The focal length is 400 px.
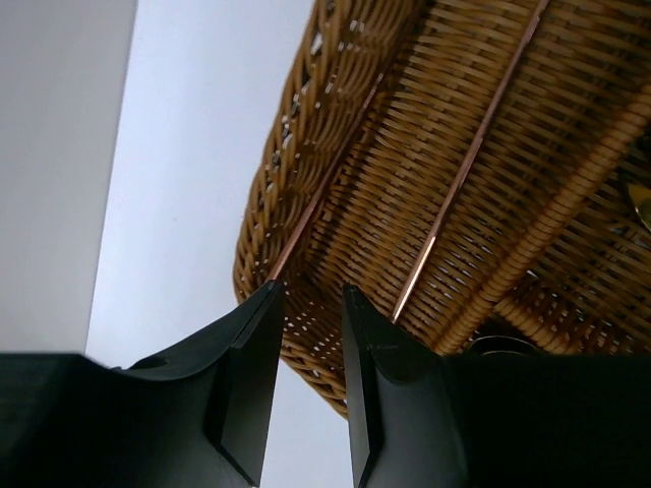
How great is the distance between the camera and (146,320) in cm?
42.4

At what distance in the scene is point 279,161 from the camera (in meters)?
0.208

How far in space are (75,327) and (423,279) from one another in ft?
1.556

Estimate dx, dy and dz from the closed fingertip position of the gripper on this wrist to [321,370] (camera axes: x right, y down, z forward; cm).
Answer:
(0.4, 5.1, 7.1)

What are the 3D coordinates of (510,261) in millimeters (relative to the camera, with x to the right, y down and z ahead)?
(71, 5, 153)

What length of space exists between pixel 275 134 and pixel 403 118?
0.070 m

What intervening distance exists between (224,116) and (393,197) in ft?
0.496

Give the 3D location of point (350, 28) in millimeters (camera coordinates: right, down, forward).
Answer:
(11, -100, 181)

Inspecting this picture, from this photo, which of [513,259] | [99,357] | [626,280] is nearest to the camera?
[513,259]

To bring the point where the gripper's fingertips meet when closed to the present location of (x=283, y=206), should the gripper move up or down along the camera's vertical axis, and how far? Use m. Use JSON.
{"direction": "up", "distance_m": 0.040}

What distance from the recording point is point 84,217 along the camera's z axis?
0.420 metres

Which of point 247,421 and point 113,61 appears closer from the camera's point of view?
point 247,421

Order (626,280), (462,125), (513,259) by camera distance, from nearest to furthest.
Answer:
(513,259) → (626,280) → (462,125)

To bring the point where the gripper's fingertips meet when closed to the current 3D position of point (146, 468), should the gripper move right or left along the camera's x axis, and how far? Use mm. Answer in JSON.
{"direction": "left", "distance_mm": 17}

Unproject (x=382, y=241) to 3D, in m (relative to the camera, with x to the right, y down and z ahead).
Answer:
(0.035, -0.004, 0.241)

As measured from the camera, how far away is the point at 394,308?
0.242 meters

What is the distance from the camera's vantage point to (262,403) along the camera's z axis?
4.63 inches

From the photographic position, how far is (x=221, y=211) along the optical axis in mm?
322

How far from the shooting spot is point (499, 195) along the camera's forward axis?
0.198 metres

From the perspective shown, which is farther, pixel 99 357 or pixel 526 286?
pixel 99 357

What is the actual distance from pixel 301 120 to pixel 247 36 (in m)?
0.121

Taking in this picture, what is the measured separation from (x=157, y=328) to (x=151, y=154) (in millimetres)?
181

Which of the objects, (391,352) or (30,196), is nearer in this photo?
(391,352)

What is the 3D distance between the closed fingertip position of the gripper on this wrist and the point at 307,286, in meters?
0.121

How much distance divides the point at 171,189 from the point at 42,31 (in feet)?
0.479

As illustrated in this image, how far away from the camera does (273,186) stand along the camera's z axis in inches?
8.33

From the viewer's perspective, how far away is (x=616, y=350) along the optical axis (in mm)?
171
